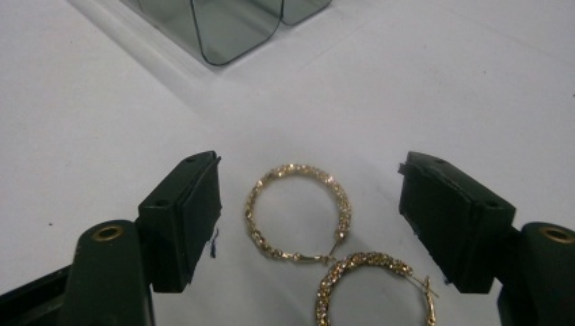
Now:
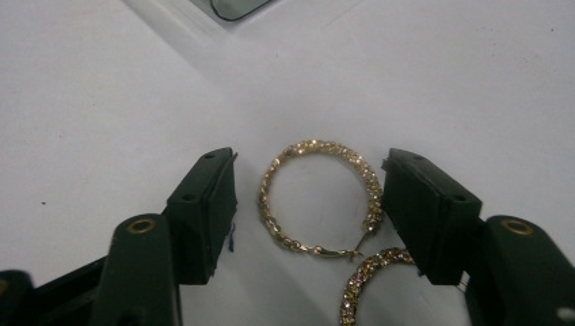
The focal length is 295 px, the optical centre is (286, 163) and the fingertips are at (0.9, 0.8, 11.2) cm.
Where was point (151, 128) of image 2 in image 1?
[148, 157]
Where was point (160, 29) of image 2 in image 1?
[157, 72]
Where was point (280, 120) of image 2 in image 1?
[262, 148]
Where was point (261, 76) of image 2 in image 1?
[244, 112]
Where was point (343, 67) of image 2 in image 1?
[315, 103]
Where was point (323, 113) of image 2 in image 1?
[299, 142]
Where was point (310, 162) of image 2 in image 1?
[288, 183]
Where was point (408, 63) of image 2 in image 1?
[370, 99]
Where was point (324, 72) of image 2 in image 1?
[299, 108]
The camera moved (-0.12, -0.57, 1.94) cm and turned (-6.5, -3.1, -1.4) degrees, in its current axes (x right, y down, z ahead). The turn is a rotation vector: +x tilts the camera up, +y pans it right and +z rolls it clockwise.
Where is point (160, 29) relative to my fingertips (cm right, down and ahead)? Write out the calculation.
Same point in image 1: (157, 72)
Lens distortion: small
Corrected for the turn = (157, 72) rotated by (6.5, 3.1, 1.4) degrees = (173, 33)
Shift in x = 173 - 160 = 13 px
Pixels from centre = 173 - 286 = -113 px
Depth = (focal length · move right - pixels from centre · move ahead) / shift = (295 · (-0.12) - (-113) · 1.94) / 13 = (-35.4 - (-219.22)) / 13 = 183.82 / 13 = 14.1 cm
Right of the camera = (x - centre x) · depth / focal length = (160 - 286) · 14.1 / 295 = -6.0 cm
Down from the camera = (y - centre y) · depth / focal length = (29 - 163) · 14.1 / 295 = -6.4 cm
From the fingertips = (right, down, depth) - fingertips = (-6.0, -6.4, 14.1) - (0.9, 0.8, 11.2) = (-6.9, -7.2, 2.9) cm
Between the fingers? no
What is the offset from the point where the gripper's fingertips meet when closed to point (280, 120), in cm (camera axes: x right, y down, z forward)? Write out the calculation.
Same point in image 1: (262, 148)
Lens distortion: small
Corrected for the turn = (262, 148) rotated by (6.5, 3.1, 1.4) degrees = (279, 114)
Shift in y = 114 - 120 = -6 px, too small to triangulate
Depth by eye ≈ 12.4 cm
Right of the camera = (x - centre x) · depth / focal length = (280 - 286) · 12.4 / 295 = -0.3 cm
Down from the camera = (y - centre y) · depth / focal length = (120 - 163) · 12.4 / 295 = -1.8 cm
From the fingertips = (right, down, depth) - fingertips = (-0.3, -1.8, 12.4) - (0.9, 0.8, 11.2) = (-1.2, -2.6, 1.2) cm
Between the fingers? no
